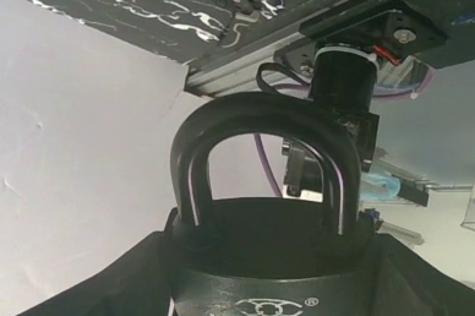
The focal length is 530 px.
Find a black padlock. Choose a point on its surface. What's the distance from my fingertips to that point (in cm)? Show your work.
Where the fingertips would meet: pixel (273, 243), depth ≈ 14.9 cm
Black padlock: pixel (269, 259), depth ≈ 12.5 cm
Forward = object depth - fingertip depth = 12.5 - 14.9 = -2.4 cm
Right of the fingertips ≈ 0.0 cm
Down from the fingertips ≈ 0.1 cm
Total distance = √(forward² + right² + down²) = √((-2.4)² + 0.0² + 0.1²) = 2.4 cm
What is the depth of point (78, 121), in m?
0.691
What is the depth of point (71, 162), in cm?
68.5
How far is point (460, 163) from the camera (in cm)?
86.0
